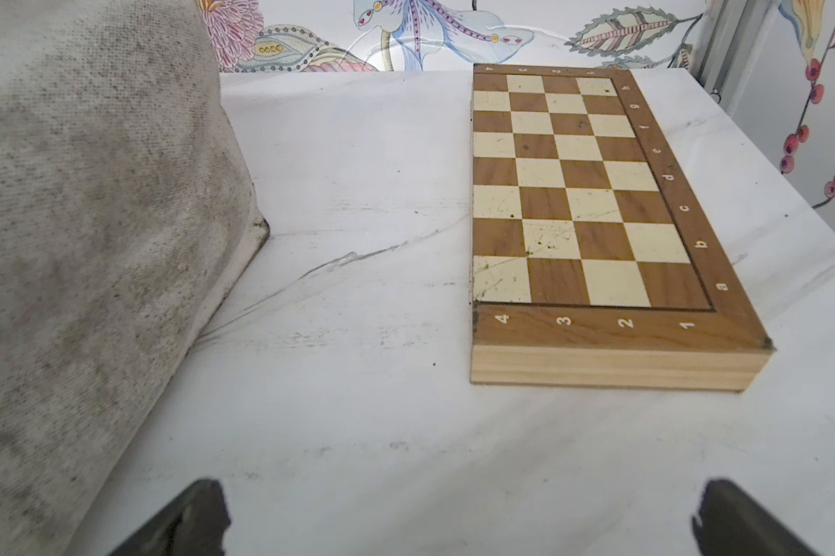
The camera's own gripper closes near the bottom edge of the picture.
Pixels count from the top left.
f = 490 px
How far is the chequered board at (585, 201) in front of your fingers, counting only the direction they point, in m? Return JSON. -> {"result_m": 0.174}
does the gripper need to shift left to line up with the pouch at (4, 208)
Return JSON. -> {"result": true}
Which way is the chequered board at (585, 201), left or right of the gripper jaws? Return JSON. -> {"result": "right"}
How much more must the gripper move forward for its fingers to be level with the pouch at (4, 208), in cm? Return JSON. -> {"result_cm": 5.4}
